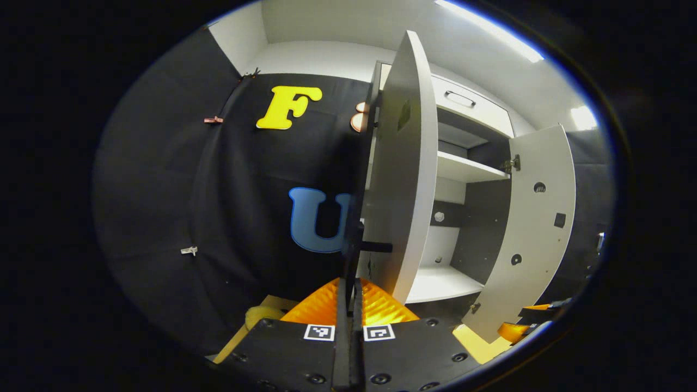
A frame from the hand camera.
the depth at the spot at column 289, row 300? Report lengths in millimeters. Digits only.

733

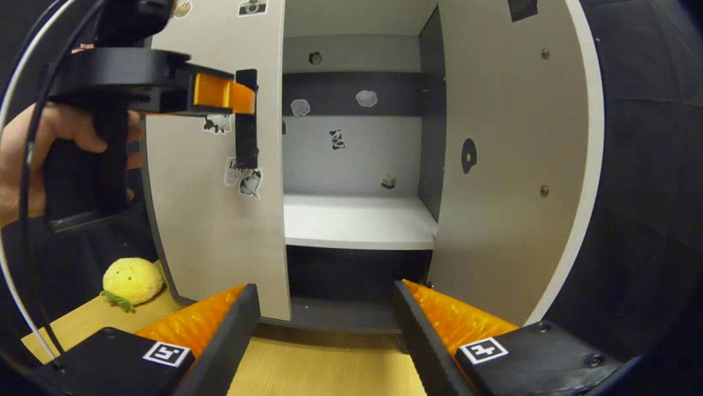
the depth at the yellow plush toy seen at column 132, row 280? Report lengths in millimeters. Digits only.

494

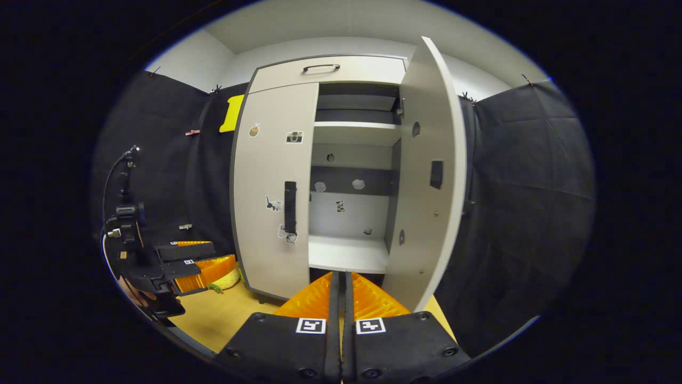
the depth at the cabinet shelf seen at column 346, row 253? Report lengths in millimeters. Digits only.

552

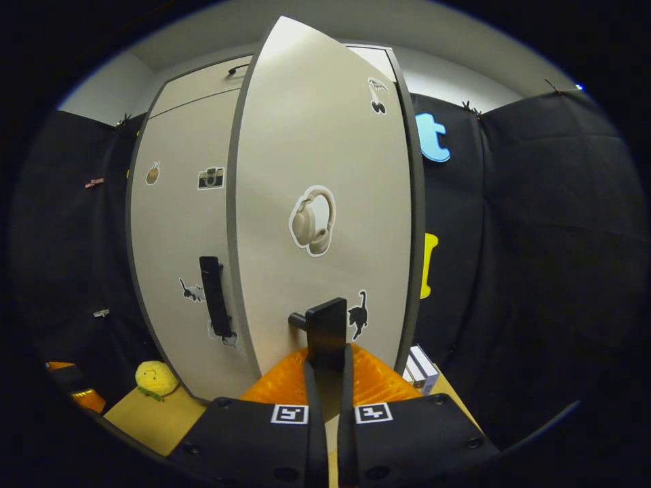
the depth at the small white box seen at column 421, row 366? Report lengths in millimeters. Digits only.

379

